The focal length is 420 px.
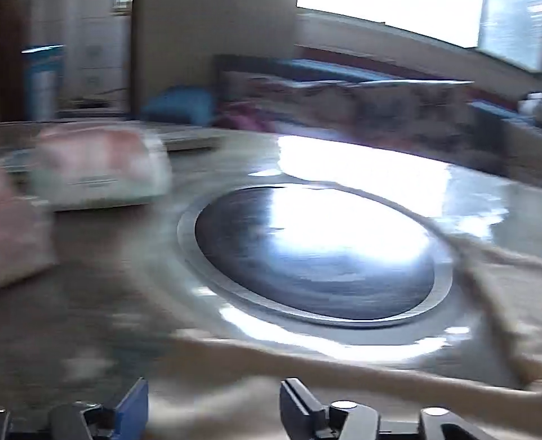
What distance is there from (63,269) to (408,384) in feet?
0.768

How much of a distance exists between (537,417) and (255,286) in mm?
207

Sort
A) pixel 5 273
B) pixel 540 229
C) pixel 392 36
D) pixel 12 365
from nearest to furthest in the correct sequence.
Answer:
1. pixel 12 365
2. pixel 5 273
3. pixel 540 229
4. pixel 392 36

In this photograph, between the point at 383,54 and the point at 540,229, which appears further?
the point at 383,54

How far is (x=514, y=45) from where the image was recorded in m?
2.604

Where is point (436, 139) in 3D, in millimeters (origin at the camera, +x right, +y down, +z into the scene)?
(802, -404, 1881)

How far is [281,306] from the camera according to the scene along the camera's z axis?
0.886 feet

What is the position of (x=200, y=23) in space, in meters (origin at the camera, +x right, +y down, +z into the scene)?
(-0.310, -0.973, 1.860)

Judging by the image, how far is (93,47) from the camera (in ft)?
12.219

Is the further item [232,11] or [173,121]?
[232,11]

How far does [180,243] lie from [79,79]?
4.203 m

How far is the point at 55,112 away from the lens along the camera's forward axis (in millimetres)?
3220

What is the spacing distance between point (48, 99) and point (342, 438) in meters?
3.543

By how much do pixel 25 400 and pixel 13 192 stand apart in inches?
5.30

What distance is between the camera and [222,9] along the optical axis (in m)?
1.842

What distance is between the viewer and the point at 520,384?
0.221m

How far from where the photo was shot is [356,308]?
0.279m

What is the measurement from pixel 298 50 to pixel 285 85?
1.100 feet

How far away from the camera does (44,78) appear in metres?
2.750

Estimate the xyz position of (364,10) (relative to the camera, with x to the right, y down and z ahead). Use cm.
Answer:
(66.3, -143.4, 253.3)

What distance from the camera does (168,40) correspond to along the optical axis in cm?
187.8

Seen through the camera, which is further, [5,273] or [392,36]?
[392,36]

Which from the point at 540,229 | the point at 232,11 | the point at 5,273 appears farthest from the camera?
the point at 232,11
